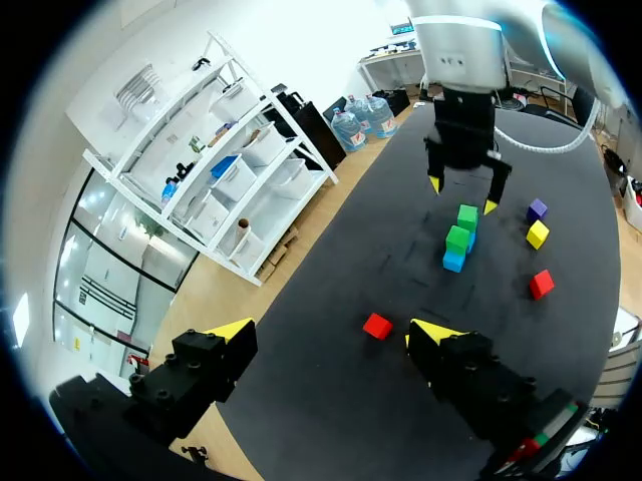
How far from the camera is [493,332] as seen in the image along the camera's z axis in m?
0.215

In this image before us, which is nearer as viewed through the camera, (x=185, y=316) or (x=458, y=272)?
(x=458, y=272)

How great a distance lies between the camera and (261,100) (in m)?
1.152

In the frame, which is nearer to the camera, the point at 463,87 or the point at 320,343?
the point at 463,87

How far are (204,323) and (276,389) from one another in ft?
6.072

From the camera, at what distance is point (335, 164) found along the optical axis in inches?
73.93

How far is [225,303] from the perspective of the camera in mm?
1693

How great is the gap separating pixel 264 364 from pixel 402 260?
0.348 metres

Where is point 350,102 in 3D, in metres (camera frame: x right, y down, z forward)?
(0.193, -1.398, 1.727)

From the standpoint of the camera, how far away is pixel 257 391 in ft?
1.128

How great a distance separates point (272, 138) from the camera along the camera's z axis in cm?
131.7

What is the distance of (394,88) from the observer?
77.12 inches

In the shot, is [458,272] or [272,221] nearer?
[458,272]

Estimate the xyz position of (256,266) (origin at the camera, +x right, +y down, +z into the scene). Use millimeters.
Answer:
(-563, 158, 1523)

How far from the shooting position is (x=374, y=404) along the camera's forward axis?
0.246 meters

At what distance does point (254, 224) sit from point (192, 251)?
1475mm

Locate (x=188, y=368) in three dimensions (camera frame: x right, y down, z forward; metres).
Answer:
(-0.051, 0.044, 0.053)

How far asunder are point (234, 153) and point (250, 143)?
173mm

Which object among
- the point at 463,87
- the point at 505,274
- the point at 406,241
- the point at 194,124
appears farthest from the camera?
the point at 194,124

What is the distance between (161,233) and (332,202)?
7.467ft

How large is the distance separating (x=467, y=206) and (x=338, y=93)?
2.239 metres

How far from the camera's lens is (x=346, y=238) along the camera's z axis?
449 mm

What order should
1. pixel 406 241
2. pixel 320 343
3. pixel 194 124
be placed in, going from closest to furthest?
pixel 320 343 < pixel 406 241 < pixel 194 124
